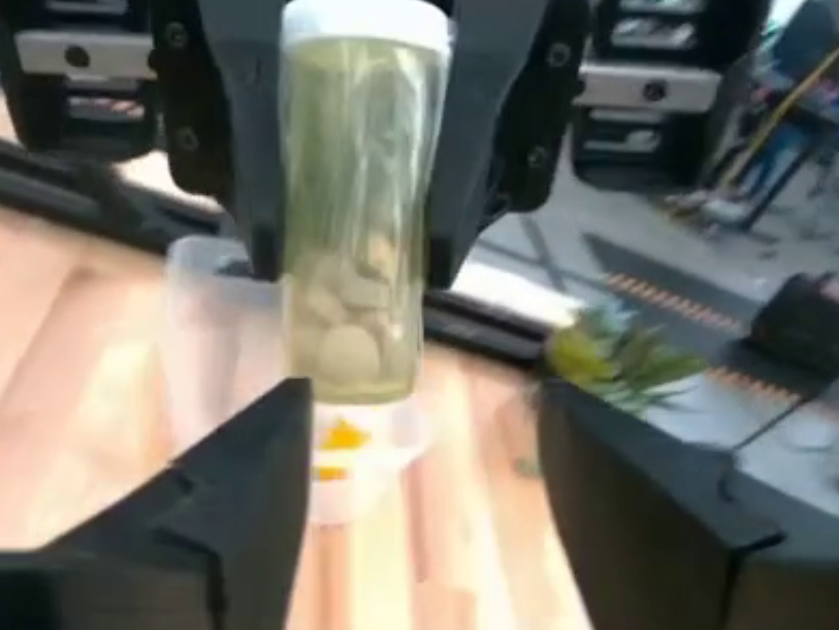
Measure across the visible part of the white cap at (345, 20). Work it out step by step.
Actual span ≈ 2.7 cm
Edge pixels: (282, 17), (450, 26)
Span in the image = √((450 − 282)² + (26 − 17)²) = 168 px
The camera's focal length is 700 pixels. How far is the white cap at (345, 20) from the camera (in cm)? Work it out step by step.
Depth = focal length × actual span ÷ span in the image = 700 × 2.7 ÷ 168 = 11.3 cm
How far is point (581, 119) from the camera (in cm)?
18.8
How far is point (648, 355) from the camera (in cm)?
60.3
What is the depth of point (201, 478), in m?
0.071
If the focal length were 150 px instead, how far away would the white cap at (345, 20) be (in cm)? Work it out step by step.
Depth = focal length × actual span ÷ span in the image = 150 × 2.7 ÷ 168 = 2.4 cm
